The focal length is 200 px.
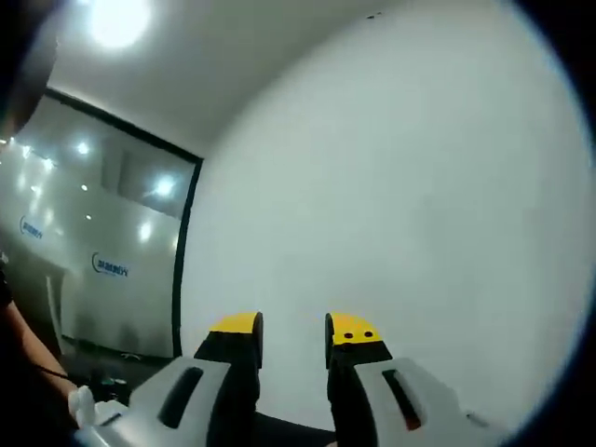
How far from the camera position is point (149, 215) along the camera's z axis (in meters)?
1.009

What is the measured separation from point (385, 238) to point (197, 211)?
3.523ft

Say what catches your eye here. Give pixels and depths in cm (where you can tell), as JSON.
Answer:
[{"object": "glass partition", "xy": [102, 242]}, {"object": "plain white wall", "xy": [400, 187], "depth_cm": 32.6}]

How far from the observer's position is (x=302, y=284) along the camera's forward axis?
42.3 cm

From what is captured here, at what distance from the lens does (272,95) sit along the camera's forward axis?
897 mm

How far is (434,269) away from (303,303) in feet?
0.907

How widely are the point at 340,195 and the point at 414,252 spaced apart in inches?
8.09

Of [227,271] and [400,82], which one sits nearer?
[400,82]

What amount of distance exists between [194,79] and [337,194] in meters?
1.298

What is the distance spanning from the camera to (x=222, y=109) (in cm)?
118.0

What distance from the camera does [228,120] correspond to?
4.150ft

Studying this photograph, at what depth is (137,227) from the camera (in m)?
0.915

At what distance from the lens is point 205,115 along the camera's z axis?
1.189m

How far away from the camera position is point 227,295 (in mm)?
613

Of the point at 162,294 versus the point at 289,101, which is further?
the point at 162,294

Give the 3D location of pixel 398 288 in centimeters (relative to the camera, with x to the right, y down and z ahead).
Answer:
(16.9, 10.8, 28.3)

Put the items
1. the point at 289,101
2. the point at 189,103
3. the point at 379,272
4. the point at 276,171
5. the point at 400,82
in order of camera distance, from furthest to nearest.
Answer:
the point at 189,103 > the point at 289,101 > the point at 276,171 > the point at 400,82 > the point at 379,272

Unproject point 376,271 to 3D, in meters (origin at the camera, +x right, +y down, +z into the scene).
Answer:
(0.141, 0.085, 0.319)
